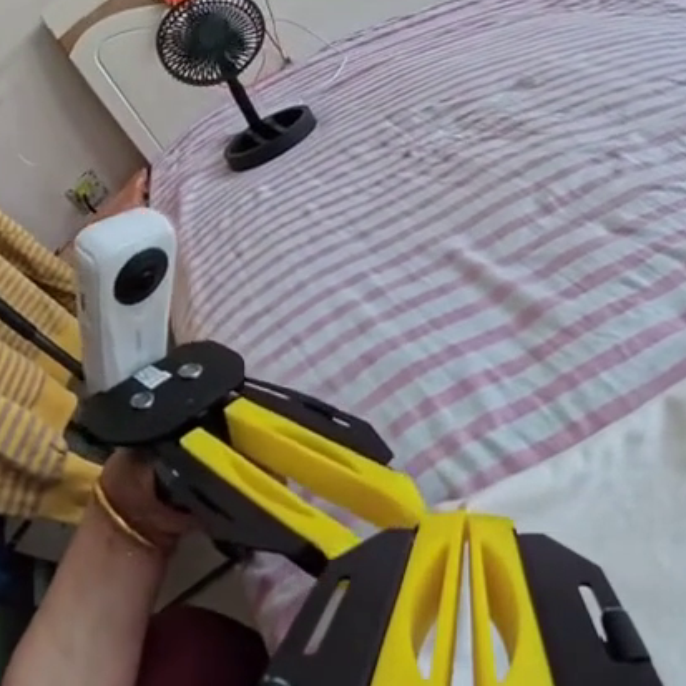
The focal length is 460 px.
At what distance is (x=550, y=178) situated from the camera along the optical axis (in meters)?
0.496

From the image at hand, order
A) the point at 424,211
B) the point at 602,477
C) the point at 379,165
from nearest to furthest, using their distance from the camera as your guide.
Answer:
the point at 602,477 → the point at 424,211 → the point at 379,165

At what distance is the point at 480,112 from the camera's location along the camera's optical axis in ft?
2.254

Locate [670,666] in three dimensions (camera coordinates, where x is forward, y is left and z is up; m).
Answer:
(0.149, -0.158, -0.149)

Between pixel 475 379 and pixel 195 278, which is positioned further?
pixel 195 278

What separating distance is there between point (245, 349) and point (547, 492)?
361mm

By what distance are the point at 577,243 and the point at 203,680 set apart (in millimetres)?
522

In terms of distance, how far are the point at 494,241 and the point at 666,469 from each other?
29.9cm

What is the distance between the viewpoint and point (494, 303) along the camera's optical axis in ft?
1.332

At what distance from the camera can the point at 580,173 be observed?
48.3 cm

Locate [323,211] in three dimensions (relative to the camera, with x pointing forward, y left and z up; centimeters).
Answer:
(65.8, 3.1, 18.0)

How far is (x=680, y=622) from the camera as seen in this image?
162mm

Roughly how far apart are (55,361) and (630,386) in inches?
36.67

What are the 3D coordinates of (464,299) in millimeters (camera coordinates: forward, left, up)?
(425, -107, 42)

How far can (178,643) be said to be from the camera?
36.9 centimetres

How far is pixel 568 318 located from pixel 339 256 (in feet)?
0.928

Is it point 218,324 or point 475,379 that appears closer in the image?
point 475,379

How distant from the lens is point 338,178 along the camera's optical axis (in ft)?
2.369

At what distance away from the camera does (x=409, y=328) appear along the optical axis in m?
0.424

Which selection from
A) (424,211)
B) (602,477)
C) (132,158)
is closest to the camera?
(602,477)

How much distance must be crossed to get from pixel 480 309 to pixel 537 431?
5.53 inches

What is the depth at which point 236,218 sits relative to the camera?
776mm
